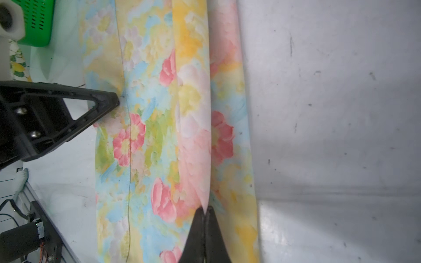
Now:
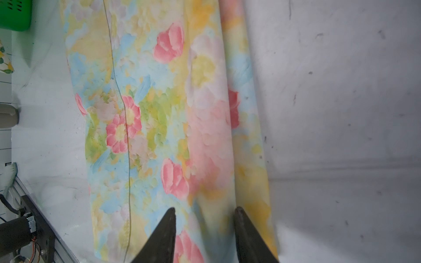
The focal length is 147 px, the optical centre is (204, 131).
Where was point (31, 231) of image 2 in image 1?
[40, 237]
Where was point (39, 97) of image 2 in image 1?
hidden
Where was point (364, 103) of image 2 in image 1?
[359, 136]
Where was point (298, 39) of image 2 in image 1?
[298, 74]
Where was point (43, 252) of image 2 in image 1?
[50, 258]
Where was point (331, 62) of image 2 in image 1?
[329, 96]
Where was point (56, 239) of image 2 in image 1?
[63, 246]
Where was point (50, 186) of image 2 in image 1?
[60, 193]
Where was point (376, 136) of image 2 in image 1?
[370, 166]
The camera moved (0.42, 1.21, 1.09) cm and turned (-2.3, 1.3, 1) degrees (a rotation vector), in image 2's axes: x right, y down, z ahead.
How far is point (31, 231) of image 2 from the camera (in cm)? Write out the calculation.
Same point in image 1: (40, 237)
Lens distortion: small, but non-square pixels can throw off triangulation
Depth by eye ≈ 33.3 cm
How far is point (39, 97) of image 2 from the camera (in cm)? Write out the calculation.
Same point in image 1: hidden, so can't triangulate
Depth by eye ≈ 32.9 cm
